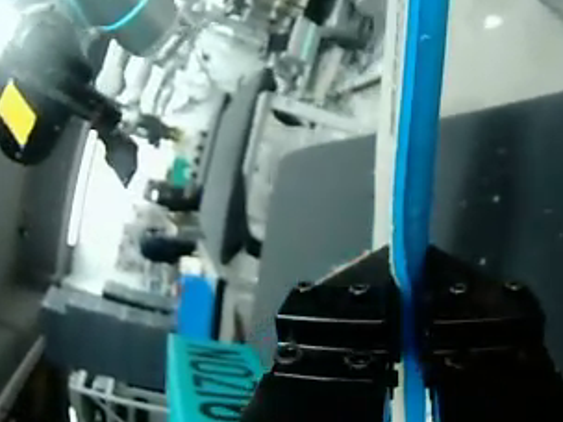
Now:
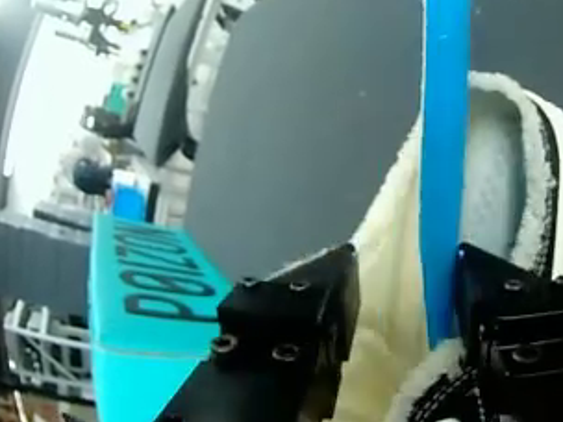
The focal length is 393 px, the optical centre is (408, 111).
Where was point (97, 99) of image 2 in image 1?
[160, 173]
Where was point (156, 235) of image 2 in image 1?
[225, 358]
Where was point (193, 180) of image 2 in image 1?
[255, 304]
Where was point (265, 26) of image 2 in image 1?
[304, 185]
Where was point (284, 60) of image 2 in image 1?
[320, 233]
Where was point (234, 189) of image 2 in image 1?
hidden
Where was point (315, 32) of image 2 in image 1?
[342, 219]
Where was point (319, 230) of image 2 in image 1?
hidden
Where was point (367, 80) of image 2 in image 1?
hidden
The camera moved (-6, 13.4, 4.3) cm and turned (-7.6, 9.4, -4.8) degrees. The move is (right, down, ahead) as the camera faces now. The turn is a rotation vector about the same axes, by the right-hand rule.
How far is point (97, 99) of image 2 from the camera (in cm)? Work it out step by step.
Match in image 1: (160, 173)
Lens distortion: too large to triangulate
Depth by eye ~ 368.1 cm
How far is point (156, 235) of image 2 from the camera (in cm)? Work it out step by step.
Match in image 1: (225, 358)
Lens distortion: too large to triangulate
Depth by eye ~ 44.0 cm
